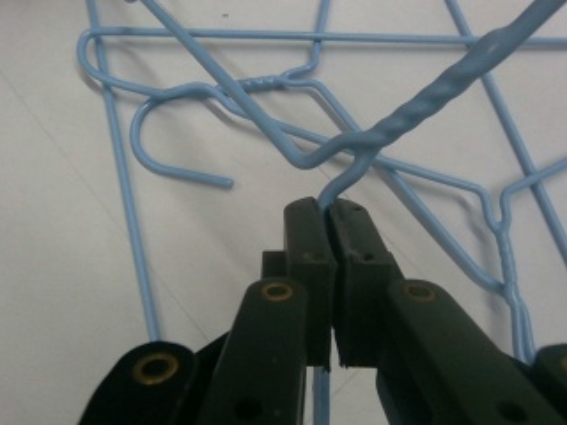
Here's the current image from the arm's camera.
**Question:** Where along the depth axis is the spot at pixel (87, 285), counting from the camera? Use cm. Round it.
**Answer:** 17 centimeters

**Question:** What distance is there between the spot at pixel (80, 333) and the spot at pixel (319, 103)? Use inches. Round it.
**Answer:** 6 inches

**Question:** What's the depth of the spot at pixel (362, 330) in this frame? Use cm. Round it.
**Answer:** 8 centimeters

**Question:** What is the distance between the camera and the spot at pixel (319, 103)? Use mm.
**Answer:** 207 millimeters

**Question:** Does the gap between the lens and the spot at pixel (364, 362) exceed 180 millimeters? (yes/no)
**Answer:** no

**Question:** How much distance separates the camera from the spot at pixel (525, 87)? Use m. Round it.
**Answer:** 0.22 meters

